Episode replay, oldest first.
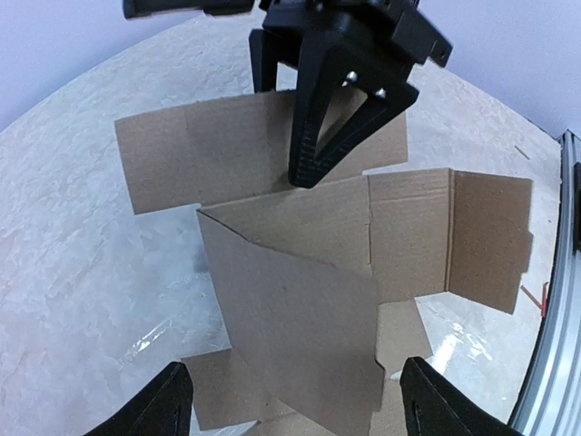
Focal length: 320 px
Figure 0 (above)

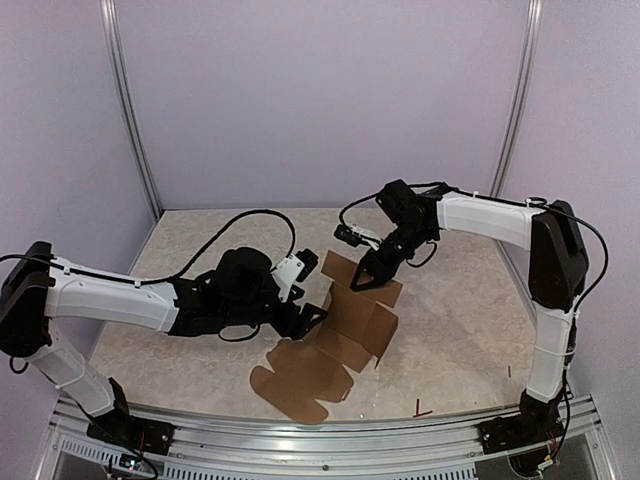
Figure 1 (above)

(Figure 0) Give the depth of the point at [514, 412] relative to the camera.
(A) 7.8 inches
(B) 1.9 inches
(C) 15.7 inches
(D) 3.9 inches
A
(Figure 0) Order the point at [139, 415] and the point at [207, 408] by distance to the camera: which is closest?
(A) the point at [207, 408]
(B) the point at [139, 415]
B
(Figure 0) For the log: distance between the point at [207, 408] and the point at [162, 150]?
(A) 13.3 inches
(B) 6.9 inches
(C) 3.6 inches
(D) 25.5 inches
B
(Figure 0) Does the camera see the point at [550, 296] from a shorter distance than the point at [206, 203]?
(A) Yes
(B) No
B
